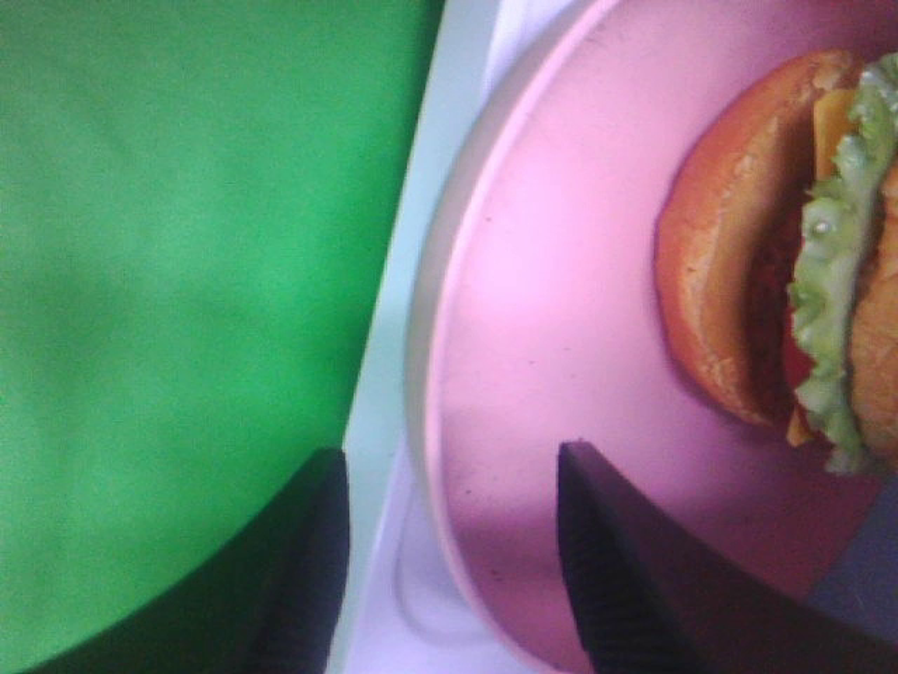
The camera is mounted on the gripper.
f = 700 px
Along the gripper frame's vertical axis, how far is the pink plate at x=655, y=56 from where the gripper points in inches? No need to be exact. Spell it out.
up by three inches
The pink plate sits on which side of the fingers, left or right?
right
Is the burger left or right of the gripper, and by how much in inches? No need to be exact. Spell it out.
right by three inches
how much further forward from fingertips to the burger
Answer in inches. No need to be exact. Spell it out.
three inches
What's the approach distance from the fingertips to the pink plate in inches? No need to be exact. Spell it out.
three inches
